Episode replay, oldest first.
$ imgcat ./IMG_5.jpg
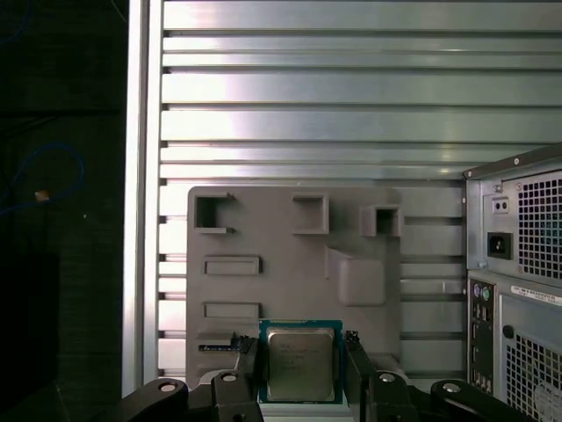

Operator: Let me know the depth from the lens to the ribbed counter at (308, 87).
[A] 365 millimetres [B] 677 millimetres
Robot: A
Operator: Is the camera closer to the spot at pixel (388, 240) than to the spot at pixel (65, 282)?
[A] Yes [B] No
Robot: A
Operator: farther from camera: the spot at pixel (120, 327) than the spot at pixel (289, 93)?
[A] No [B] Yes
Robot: B
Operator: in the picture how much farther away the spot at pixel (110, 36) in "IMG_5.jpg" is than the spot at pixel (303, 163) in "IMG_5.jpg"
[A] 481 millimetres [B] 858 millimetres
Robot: B
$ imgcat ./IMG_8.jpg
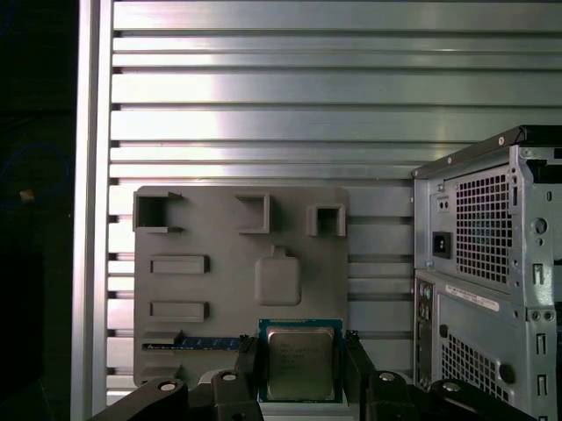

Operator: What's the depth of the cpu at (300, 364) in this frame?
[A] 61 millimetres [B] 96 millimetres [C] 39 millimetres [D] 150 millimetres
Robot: D
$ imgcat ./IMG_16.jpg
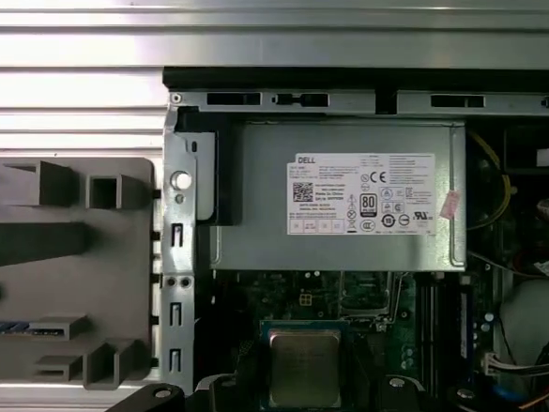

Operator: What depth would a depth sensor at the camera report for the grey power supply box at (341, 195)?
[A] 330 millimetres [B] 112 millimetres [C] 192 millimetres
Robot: C
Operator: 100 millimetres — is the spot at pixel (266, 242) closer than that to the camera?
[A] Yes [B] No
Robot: B
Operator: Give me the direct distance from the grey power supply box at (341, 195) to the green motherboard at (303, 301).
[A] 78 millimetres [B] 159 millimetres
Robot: B
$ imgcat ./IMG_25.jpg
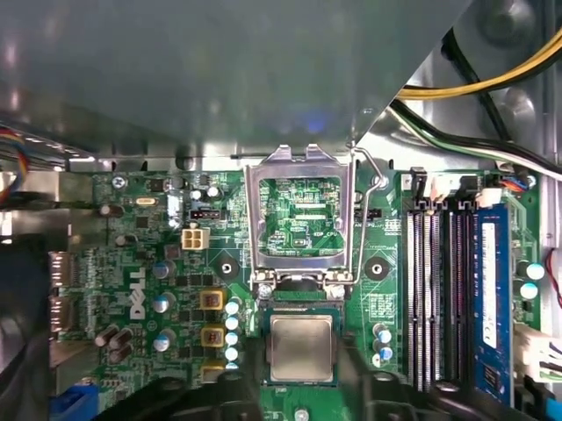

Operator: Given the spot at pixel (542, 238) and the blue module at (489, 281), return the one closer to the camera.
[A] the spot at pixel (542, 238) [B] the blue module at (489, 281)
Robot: B
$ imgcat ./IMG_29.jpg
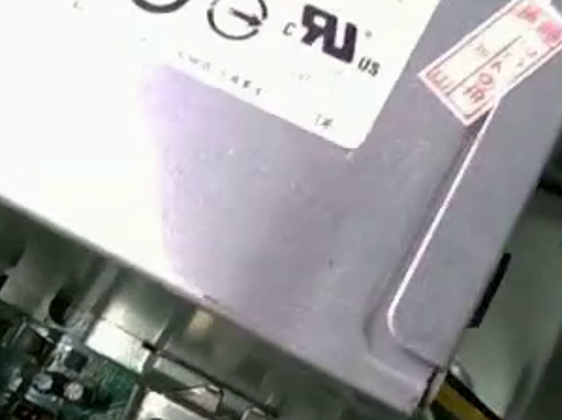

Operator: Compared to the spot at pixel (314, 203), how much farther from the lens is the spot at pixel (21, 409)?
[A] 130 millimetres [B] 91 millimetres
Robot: A
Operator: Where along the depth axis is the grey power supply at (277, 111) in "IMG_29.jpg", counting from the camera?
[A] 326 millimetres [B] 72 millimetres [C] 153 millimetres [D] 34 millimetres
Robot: B
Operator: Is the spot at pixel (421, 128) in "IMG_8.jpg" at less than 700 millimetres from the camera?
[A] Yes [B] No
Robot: A
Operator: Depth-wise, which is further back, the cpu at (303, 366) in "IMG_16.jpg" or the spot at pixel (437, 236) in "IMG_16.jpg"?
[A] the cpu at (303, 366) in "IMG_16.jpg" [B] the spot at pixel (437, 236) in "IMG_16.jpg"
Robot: B
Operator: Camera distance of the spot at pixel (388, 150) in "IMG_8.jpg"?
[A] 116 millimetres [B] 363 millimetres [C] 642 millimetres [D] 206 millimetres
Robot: B
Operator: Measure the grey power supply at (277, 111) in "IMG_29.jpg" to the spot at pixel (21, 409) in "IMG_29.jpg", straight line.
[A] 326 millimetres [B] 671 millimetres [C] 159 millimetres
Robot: C
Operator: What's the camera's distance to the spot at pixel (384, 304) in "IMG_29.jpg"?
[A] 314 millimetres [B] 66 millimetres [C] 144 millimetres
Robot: B
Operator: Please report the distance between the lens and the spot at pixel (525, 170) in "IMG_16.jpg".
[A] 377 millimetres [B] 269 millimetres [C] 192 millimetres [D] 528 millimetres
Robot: C
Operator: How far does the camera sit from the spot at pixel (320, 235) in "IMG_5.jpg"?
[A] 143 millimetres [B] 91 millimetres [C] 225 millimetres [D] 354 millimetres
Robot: D
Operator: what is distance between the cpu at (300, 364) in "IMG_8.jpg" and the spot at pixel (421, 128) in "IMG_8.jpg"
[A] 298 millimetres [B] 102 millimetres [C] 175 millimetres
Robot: A
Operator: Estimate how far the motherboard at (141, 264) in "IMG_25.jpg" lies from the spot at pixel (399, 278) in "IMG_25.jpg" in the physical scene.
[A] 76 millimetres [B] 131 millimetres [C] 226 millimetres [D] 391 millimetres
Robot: B
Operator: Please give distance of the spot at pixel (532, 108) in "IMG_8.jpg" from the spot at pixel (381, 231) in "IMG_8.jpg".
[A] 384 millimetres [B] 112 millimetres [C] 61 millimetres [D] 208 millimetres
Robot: D
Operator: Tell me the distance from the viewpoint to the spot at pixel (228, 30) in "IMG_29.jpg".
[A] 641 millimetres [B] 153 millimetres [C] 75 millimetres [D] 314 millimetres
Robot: C
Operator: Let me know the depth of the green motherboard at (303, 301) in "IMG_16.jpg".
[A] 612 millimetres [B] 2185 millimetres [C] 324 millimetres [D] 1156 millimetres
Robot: C
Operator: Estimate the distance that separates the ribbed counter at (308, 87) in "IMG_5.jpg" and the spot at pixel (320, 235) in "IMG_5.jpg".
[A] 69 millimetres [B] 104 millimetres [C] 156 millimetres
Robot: C
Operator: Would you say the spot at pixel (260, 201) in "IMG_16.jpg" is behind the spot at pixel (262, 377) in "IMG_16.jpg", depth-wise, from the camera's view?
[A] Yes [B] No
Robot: A
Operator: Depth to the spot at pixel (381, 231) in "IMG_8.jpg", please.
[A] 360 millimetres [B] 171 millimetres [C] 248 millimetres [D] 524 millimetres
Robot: A
